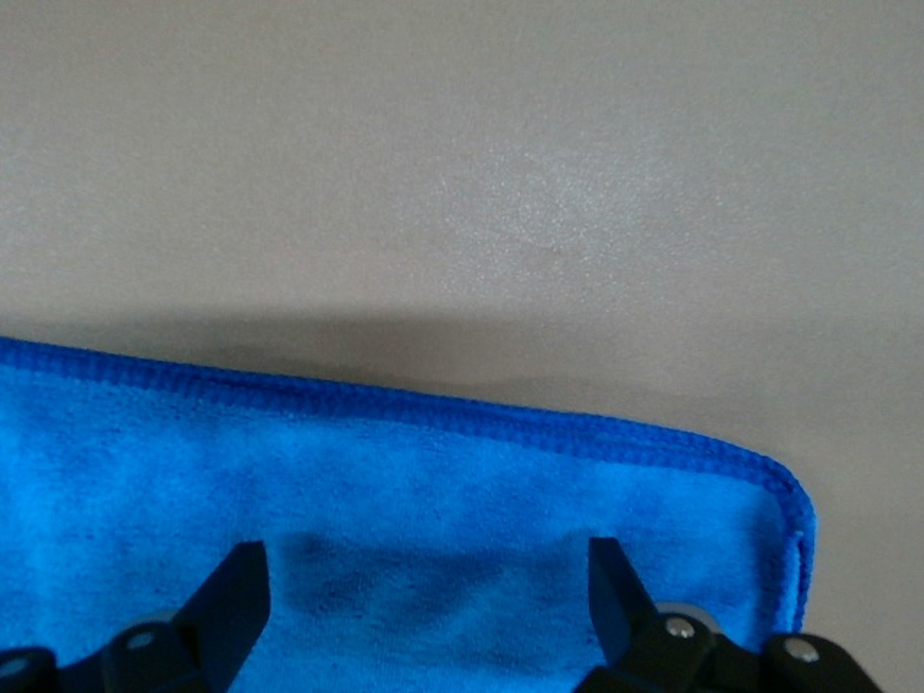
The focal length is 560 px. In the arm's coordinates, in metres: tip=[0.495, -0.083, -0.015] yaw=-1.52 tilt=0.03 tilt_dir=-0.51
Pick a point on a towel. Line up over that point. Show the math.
Towel: at (433, 506)
Going straight down, the gripper lands at: (428, 552)
Offset right in the image ≈ 0.002 m
Offset up in the image ≈ 0.019 m
Image right, in the arm's axes = (cos(yaw), sin(yaw)) = (cos(-1.52), sin(-1.52)) = (0.051, -0.999)
Image up, in the arm's axes = (-sin(yaw), cos(yaw)) = (0.999, 0.051)
Move = offset right × image right + offset up × image up = 0.002 × (0.051, -0.999) + 0.019 × (0.999, 0.051) = (0.019, -0.001) m
Target = tip + move = (0.495, -0.083) + (0.019, -0.001) = (0.514, -0.084) m
Distance to move = √(0.019² + (-0.001)²) = 0.019 m
Already lined up (within 0.02 m)? 0.019 < 0.02, so yes
